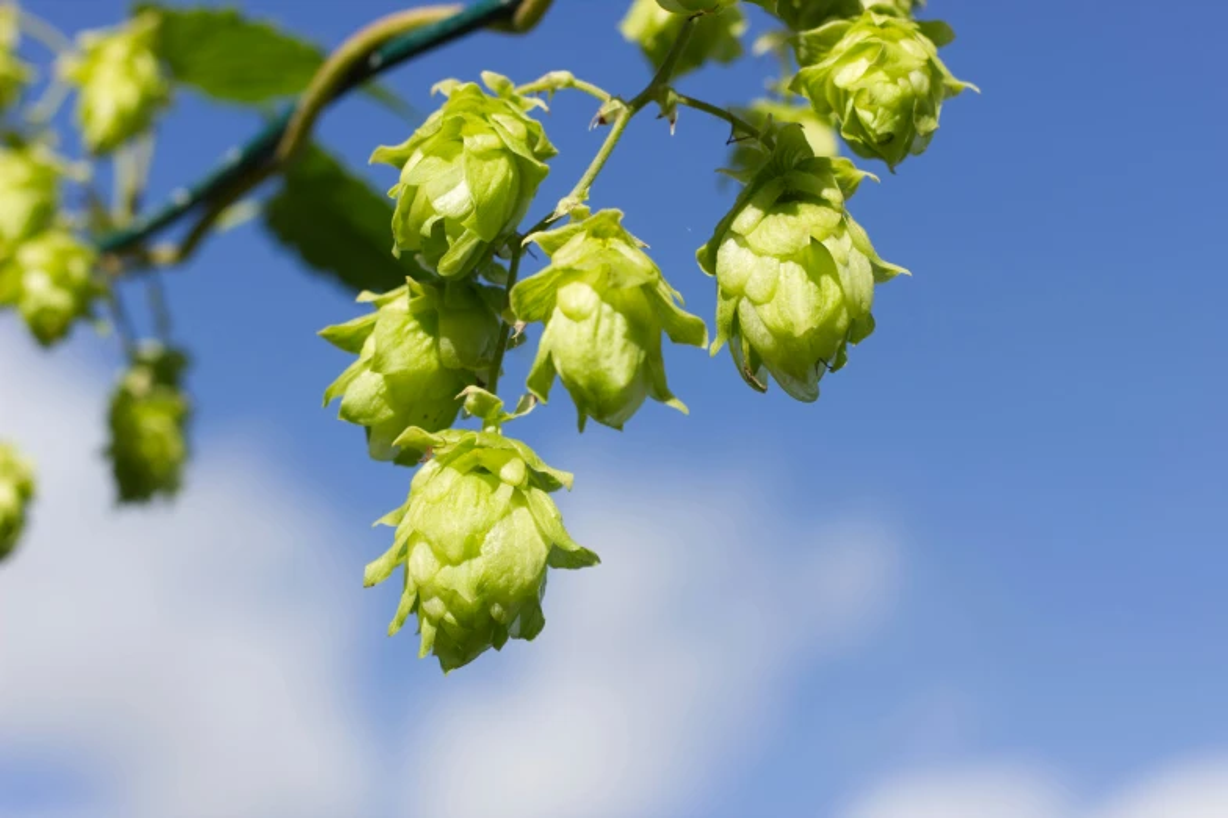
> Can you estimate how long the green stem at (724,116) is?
Somewhere around 1.4 cm.
